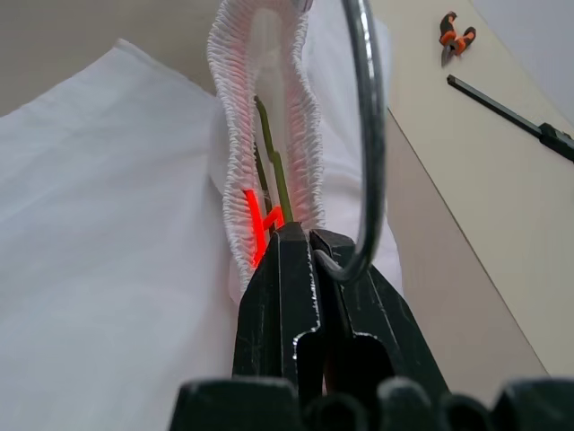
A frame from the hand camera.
farther from camera (the point at 362,304 vs the point at 195,187): the point at 195,187
camera depth of the point at 18,291: 14.9cm
camera distance the point at 106,102 minus the point at 276,204: 6.6cm
spatial distance the point at 106,102 to the point at 84,259: 10.3cm
distance between the point at 46,325 and the point at 18,291: 2.0cm
distance the point at 195,187 to the point at 362,304: 16.4cm
distance camera to the point at 46,325: 14.7cm
the point at 84,259 distance from lens: 16.6cm
